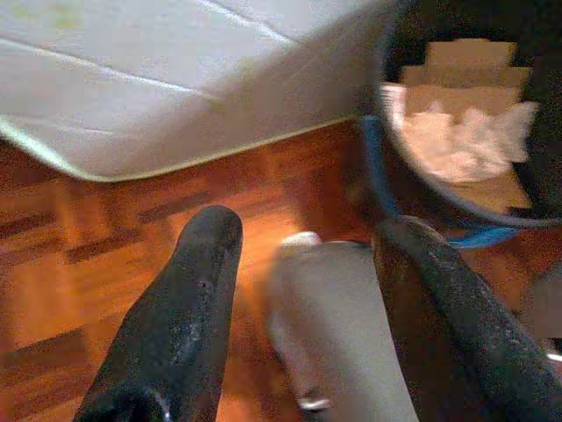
The spot at pixel x=294, y=135 lies at roughly 0.619 metres from the camera.
Of the spot at pixel x=462, y=277 and the spot at pixel x=308, y=18, the one farther from the camera is the spot at pixel x=308, y=18.
The range from the camera to the spot at pixel x=197, y=225 is 0.087 metres.
In camera coordinates, the spot at pixel x=172, y=69 has a depth of 0.349 metres.
The distance from the camera to the spot at pixel x=124, y=66 is 0.319 metres.
The camera sees the spot at pixel x=269, y=175 at a depth of 0.632 metres.
